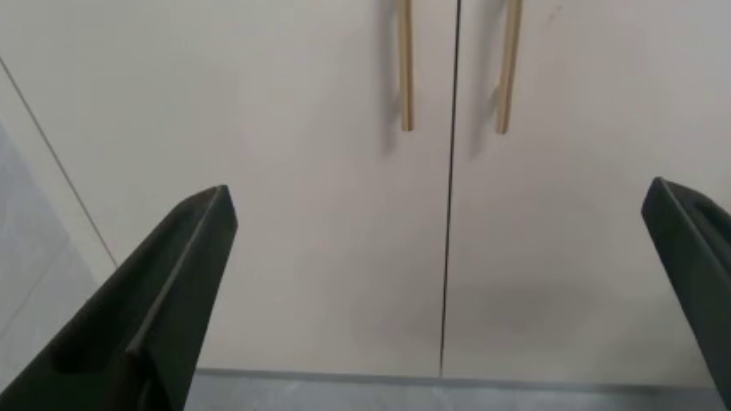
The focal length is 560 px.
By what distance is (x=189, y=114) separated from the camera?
1.930ft

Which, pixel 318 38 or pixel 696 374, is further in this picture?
pixel 696 374

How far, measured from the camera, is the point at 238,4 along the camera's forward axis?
1.651 feet

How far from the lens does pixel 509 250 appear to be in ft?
2.200

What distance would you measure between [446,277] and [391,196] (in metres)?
0.158

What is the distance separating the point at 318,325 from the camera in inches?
31.86

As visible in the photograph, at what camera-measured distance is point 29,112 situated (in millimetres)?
614

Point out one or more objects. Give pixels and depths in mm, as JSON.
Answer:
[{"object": "cabinet doors", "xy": [453, 168], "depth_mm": 590}]

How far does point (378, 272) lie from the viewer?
717mm

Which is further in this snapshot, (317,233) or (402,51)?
(317,233)

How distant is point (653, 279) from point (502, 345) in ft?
0.782

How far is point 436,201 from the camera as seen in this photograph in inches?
24.69

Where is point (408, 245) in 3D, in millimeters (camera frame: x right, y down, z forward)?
(53, 50, 680)

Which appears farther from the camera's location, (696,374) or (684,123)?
(696,374)

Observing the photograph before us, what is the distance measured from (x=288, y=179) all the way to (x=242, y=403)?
376 millimetres

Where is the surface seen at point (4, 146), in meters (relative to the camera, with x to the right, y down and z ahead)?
(-0.399, -0.064, 0.635)

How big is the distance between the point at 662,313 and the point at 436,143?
1.374ft

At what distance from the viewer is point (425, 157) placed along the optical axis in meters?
0.583
